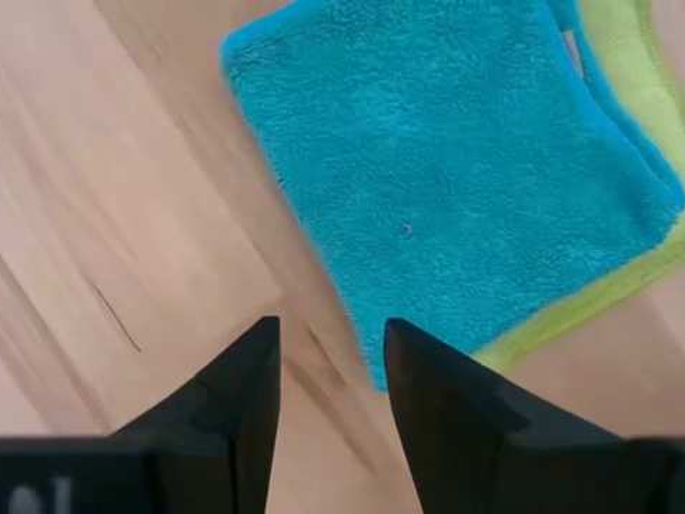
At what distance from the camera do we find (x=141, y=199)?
0.638ft

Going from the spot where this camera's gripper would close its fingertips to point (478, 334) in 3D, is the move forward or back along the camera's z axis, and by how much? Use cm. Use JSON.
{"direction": "forward", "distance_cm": 7.4}

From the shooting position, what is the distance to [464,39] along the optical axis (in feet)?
0.619

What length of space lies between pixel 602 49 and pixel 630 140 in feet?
0.205

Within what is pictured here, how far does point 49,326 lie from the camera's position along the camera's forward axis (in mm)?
188

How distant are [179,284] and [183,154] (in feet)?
0.187

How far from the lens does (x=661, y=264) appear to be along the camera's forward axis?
23.1 cm

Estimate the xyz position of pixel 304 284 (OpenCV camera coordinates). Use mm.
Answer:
(-17, 12, 206)

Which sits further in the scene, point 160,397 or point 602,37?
point 602,37

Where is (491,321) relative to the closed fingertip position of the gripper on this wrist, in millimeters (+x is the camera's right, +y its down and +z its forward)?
(57, 6, 74)

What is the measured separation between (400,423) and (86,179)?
169 millimetres

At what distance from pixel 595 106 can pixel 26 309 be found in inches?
9.87

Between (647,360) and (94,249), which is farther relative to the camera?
(647,360)

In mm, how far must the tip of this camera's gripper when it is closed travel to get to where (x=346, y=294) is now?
77

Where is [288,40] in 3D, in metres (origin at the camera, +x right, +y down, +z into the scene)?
(-0.021, -0.085, 0.180)

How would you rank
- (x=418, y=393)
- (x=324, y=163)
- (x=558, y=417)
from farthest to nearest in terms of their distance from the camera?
1. (x=324, y=163)
2. (x=418, y=393)
3. (x=558, y=417)

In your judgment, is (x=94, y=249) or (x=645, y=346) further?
(x=645, y=346)

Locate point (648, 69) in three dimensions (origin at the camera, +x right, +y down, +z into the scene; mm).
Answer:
(143, -88, 231)

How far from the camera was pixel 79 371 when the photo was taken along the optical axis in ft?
0.624

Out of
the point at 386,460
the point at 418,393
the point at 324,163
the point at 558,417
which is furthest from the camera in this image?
the point at 386,460

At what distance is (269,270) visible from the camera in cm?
20.3

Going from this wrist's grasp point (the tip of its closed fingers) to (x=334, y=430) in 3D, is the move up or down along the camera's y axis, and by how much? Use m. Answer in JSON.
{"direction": "down", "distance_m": 0.059}

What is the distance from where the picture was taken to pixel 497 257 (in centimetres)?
18.7

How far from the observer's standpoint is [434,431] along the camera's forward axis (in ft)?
0.261

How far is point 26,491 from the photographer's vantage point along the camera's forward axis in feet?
0.112

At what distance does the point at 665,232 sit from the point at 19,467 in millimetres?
215
